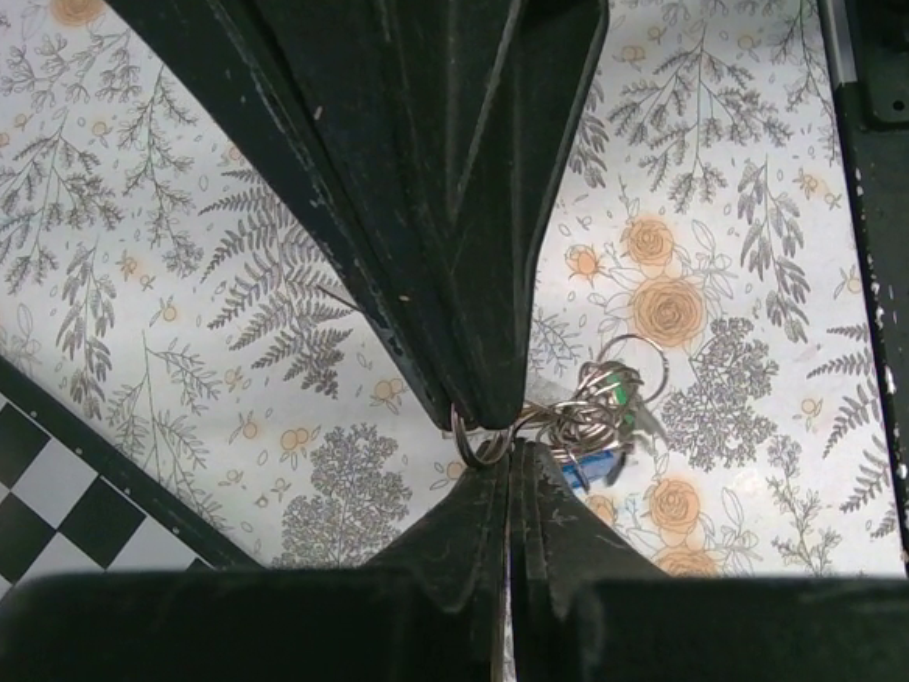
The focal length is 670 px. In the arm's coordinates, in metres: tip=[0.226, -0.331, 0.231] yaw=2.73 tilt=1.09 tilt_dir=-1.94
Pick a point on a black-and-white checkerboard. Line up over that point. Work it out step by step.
Black-and-white checkerboard: at (10, 502)
Going straight down, the gripper lands at: (558, 495)
Gap right in the picture ≈ -0.296 m
Gap up in the picture ≈ -0.004 m
Picture right, in the arm's axes = (cos(yaw), sin(yaw)) = (cos(2.73), sin(2.73)) = (-0.916, 0.400)
Picture up, in the arm's axes = (-sin(yaw), cos(yaw)) = (-0.400, -0.916)
Move = gap right × picture right + gap up × picture up = -0.296 × (-0.916, 0.400) + (-0.004) × (-0.400, -0.916) = (0.273, -0.115) m
Goal = tip + move = (0.226, -0.331) + (0.273, -0.115) = (0.499, -0.446) m
Distance to move = √(0.273² + (-0.115)²) = 0.296 m
Already lined up (within 0.02 m)? 0.296 ≥ 0.02, so no
